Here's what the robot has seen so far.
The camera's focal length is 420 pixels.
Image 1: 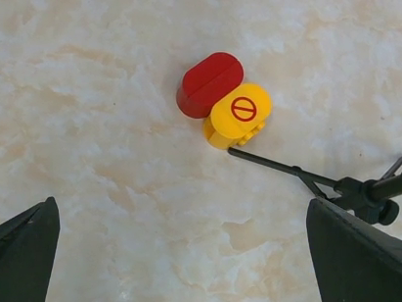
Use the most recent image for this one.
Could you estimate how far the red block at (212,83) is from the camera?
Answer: 38.1 cm
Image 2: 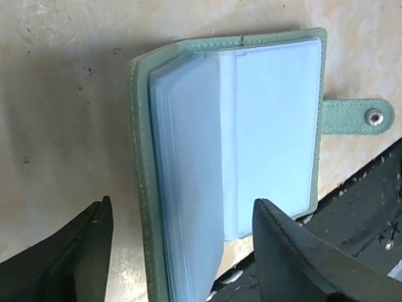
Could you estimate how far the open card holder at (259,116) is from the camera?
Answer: 20.0 cm
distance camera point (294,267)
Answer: 9.3 cm
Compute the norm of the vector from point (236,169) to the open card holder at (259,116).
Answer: 2.8 cm
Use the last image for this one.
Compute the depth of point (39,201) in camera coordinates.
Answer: 15.4 cm
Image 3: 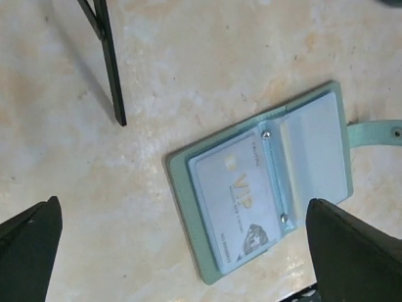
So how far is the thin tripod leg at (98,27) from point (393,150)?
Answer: 30.5 cm
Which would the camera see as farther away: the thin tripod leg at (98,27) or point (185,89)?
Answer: point (185,89)
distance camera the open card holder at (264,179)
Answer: 31.2 cm
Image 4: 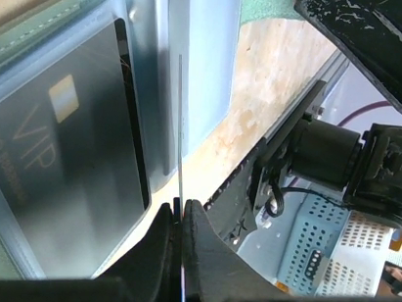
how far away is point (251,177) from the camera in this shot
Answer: 36.8 cm
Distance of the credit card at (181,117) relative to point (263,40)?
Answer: 11.8 cm
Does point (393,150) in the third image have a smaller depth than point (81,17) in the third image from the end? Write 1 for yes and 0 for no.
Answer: 0
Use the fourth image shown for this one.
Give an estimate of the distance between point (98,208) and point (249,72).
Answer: 15.6 cm
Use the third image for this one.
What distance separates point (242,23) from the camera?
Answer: 28.8 cm
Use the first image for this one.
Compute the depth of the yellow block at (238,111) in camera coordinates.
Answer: 37.9 cm
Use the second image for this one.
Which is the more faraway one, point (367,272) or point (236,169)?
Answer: point (236,169)
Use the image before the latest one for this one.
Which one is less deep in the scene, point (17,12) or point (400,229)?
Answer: point (17,12)
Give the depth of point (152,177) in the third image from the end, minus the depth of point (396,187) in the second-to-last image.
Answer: -27.3 cm
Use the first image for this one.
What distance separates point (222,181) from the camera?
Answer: 38.9 cm
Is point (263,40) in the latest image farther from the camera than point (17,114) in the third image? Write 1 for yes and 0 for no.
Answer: 1
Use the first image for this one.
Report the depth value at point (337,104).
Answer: 44.4 cm
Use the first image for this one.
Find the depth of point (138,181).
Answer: 37.1 cm
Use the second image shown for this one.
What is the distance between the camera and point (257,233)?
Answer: 13.9 cm
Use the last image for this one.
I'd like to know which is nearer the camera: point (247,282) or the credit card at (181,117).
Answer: point (247,282)
